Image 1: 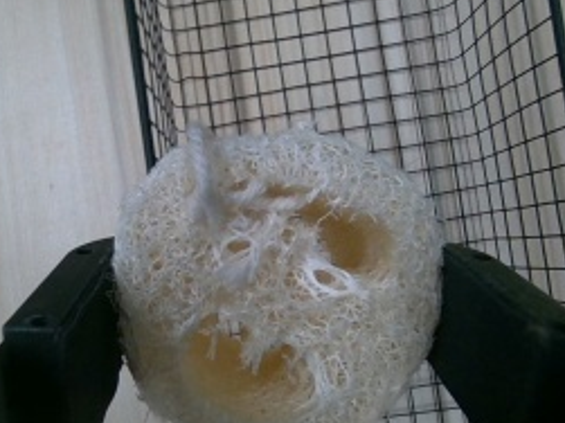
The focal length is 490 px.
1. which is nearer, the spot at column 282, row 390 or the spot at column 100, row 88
The spot at column 282, row 390
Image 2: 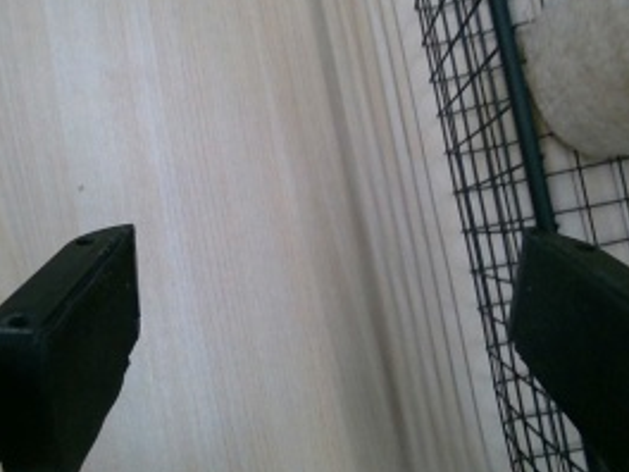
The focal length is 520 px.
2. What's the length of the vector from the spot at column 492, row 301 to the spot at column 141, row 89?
Approx. 147 millimetres
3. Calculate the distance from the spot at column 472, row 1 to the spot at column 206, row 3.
Approx. 96 millimetres
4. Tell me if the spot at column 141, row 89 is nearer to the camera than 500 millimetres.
Yes
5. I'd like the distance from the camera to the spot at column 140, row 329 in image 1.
Approx. 80 millimetres
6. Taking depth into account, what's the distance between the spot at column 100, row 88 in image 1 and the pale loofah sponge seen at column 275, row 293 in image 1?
Approx. 208 millimetres
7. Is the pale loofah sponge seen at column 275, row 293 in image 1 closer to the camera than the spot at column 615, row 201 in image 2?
Yes
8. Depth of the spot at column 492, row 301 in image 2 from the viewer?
Approx. 184 millimetres
